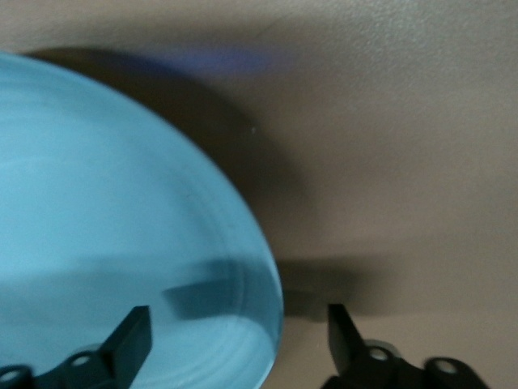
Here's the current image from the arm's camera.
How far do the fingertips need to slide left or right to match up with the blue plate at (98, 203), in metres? Probably 0.06 m left.
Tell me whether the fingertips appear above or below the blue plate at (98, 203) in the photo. The fingertips appear below the blue plate at (98, 203) in the photo.
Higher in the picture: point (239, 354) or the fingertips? In the picture, the fingertips appear higher than point (239, 354).
